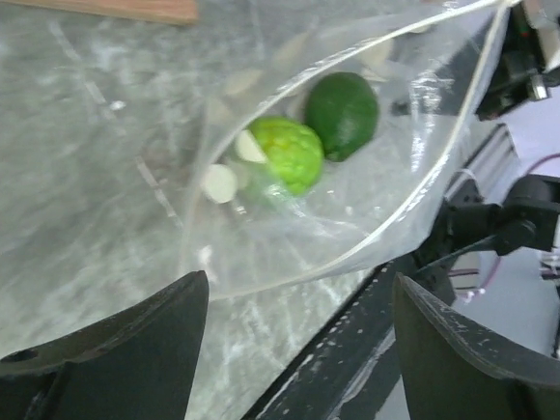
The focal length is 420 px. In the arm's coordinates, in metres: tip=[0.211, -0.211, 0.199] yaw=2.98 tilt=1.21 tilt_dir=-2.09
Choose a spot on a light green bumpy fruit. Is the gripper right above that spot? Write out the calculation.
Light green bumpy fruit: at (291, 154)
Going straight down, the gripper lands at: (122, 293)
Offset right in the picture ≈ 0.087 m
Offset up in the picture ≈ 0.102 m
Picture right, in the arm's axes = (cos(yaw), sin(yaw)) = (cos(2.98), sin(2.98)) = (-0.987, 0.161)
Picture up, in the arm's axes = (-sin(yaw), cos(yaw)) = (-0.161, -0.987)
Move = offset right * picture right + offset up * picture up = 0.087 * (-0.987, 0.161) + 0.102 * (-0.161, -0.987) = (-0.102, -0.087) m
Target = tip + move = (0.211, -0.211) + (-0.102, -0.087) = (0.109, -0.298) m
Distance to move = sqrt((-0.102)^2 + (-0.087)^2) = 0.134 m
Lined up (within 0.02 m)? 0.134 >= 0.02, so no
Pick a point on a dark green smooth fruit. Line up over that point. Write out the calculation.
Dark green smooth fruit: at (345, 114)
Going straight down, the gripper lands at: (122, 293)
Offset right in the picture ≈ 0.138 m
Offset up in the picture ≈ 0.150 m
Picture right, in the arm's axes = (cos(yaw), sin(yaw)) = (cos(2.98), sin(2.98)) = (-0.987, 0.161)
Picture up, in the arm's axes = (-sin(yaw), cos(yaw)) = (-0.161, -0.987)
Move = offset right * picture right + offset up * picture up = 0.138 * (-0.987, 0.161) + 0.150 * (-0.161, -0.987) = (-0.160, -0.126) m
Target = tip + move = (0.211, -0.211) + (-0.160, -0.126) = (0.051, -0.337) m
Distance to move = sqrt((-0.160)^2 + (-0.126)^2) = 0.204 m
Lined up already (within 0.02 m)? 0.204 >= 0.02, so no
